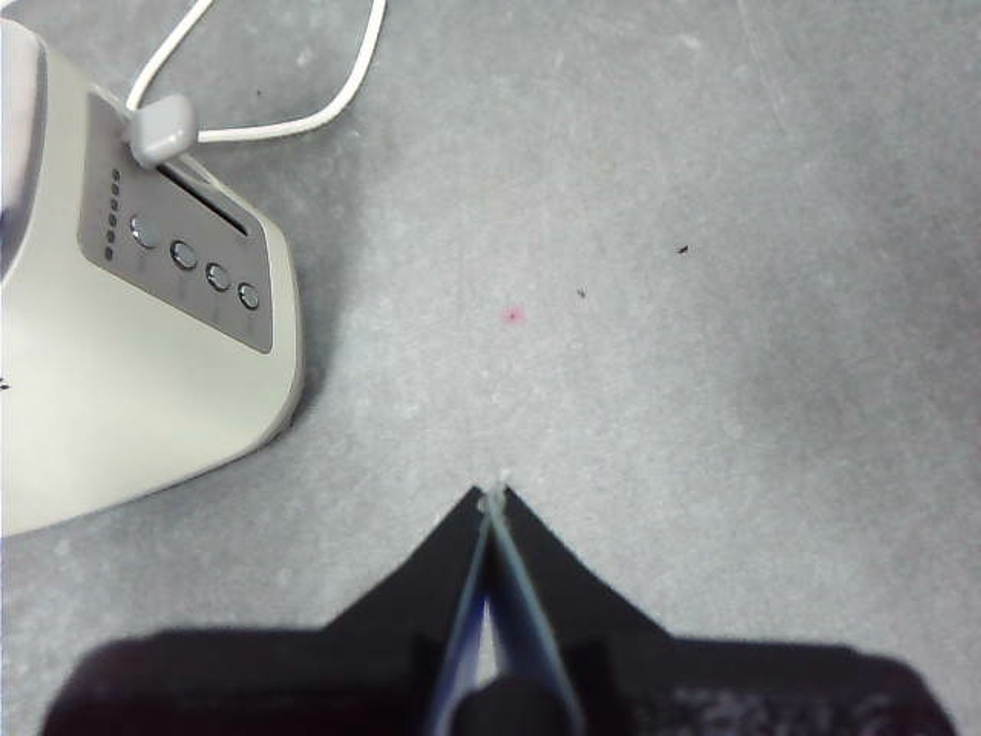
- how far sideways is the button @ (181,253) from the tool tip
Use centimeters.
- Left: 14 cm
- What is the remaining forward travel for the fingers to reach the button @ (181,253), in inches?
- Roughly 7 in
